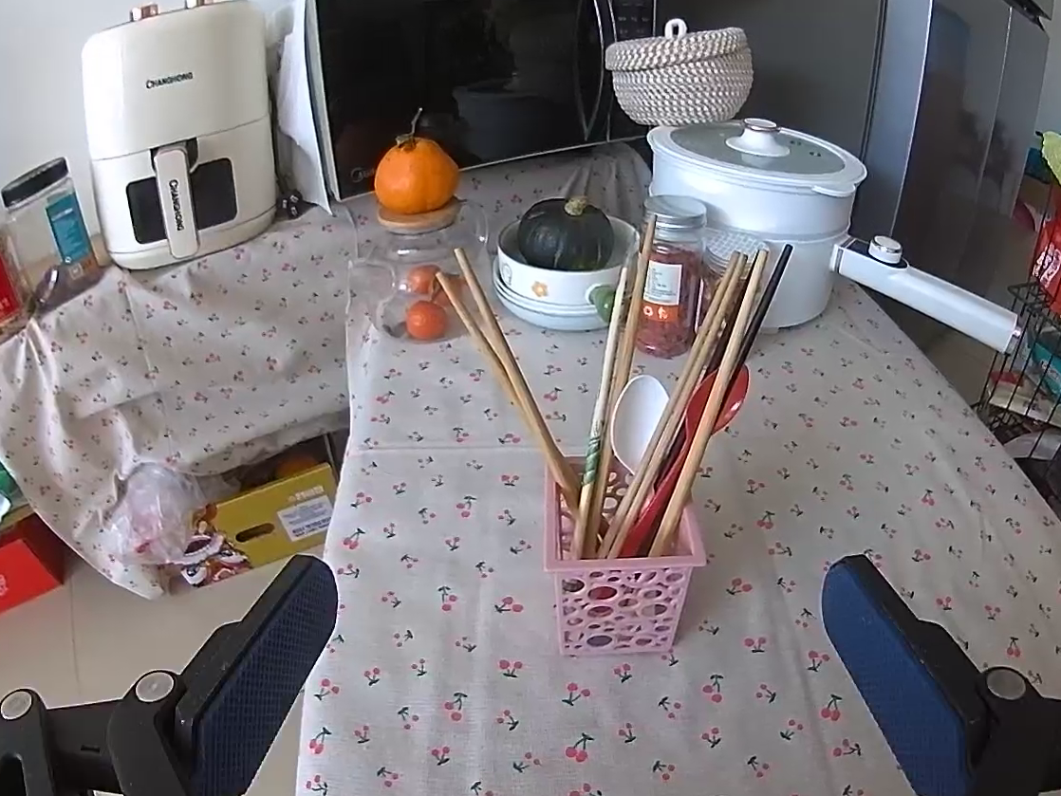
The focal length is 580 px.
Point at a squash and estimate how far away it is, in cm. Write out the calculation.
Pixel: (566, 235)
Opposite edges: (517, 233), (612, 233)
Size in pixels = 612 - 517 = 95 px
Real size: about 9.7 cm
Distance = focal length * real size / size in pixels = 580 * 9.7 / 95 = 59.2 cm
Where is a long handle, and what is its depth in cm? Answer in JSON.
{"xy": [171, 163], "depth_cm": 43.5}
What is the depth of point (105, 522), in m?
0.557
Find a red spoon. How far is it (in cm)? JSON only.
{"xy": [640, 535], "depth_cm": 30.8}
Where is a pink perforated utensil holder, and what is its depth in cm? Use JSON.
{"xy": [608, 604], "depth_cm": 29.2}
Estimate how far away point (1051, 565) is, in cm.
34.3
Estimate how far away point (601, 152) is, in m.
0.809
